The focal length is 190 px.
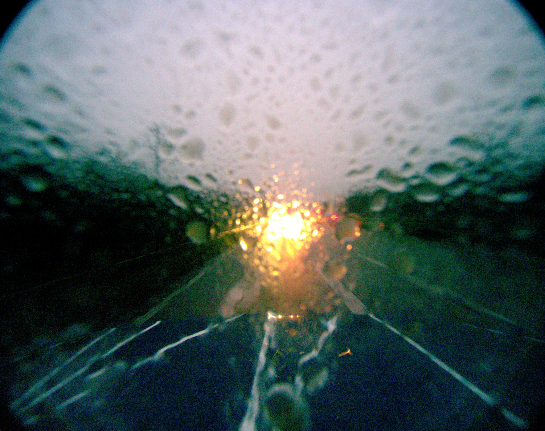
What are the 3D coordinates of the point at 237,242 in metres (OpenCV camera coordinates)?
(-2.47, 1.69, 13.08)

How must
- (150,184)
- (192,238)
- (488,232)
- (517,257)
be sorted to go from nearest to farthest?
(517,257) → (488,232) → (150,184) → (192,238)

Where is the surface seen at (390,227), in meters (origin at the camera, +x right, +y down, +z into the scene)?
(9.88, 0.80, 16.21)

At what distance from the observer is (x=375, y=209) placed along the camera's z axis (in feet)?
244

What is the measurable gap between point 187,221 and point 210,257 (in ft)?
51.8

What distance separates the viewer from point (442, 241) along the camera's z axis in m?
10.4

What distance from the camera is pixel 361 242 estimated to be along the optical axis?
37.4ft

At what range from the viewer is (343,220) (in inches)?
1130

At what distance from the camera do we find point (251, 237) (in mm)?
15921

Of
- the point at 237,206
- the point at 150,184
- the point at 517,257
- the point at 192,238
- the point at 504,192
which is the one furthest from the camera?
the point at 237,206

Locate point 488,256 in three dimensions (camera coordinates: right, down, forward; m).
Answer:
(7.70, 1.39, 6.85)

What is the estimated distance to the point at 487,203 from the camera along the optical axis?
30.7 metres

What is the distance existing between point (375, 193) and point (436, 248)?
74.9 meters

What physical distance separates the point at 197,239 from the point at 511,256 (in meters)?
23.4

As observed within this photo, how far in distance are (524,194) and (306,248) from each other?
37.5 metres

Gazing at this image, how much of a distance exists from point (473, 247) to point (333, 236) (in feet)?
26.4

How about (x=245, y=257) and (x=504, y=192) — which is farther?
(x=504, y=192)

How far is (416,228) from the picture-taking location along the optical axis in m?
13.3

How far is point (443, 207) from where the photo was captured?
37.9m

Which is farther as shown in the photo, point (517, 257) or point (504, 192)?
point (504, 192)

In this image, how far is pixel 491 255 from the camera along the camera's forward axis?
7177 millimetres

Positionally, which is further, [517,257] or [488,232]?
[488,232]

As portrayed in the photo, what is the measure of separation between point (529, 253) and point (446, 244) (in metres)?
2.88
